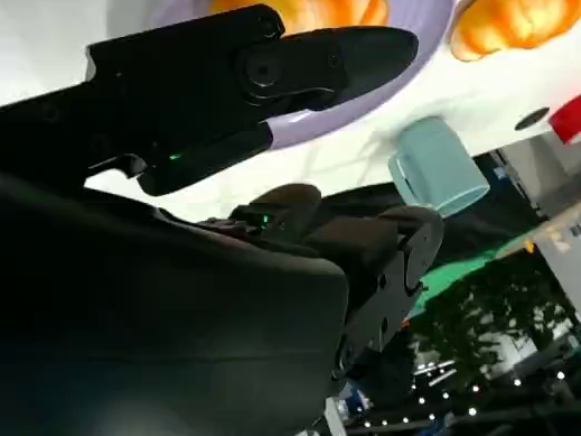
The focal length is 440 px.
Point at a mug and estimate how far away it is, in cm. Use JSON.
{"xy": [438, 177], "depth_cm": 46.8}
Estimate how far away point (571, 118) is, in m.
0.664
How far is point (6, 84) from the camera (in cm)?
21.0
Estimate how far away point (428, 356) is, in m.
3.881
